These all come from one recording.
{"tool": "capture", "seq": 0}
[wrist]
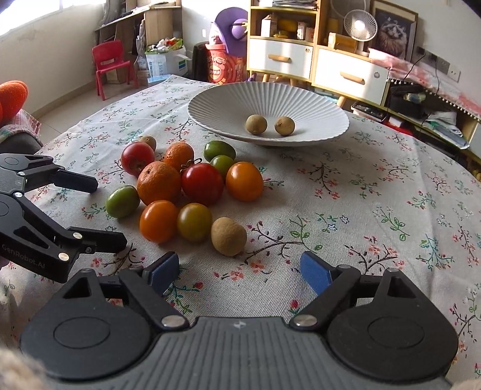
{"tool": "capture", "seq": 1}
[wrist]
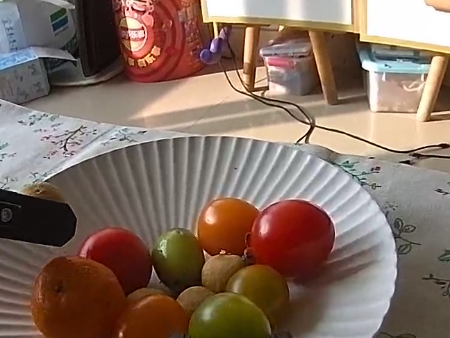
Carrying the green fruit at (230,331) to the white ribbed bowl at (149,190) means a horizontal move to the left in the frame.
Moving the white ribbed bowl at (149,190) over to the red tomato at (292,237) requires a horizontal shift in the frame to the right.
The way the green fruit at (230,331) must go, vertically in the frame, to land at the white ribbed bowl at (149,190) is up.
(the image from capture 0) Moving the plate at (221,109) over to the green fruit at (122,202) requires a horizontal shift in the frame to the left.
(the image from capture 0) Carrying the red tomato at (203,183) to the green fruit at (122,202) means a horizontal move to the left in the frame.
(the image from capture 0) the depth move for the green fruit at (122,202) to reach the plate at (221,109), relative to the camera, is farther
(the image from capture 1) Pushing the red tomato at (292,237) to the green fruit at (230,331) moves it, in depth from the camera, closer
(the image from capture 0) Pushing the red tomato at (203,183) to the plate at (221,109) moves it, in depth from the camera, farther
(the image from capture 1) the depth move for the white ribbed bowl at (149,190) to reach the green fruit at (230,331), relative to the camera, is closer
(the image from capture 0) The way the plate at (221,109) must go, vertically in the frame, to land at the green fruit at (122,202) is down.
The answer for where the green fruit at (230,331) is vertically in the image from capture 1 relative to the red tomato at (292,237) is down.
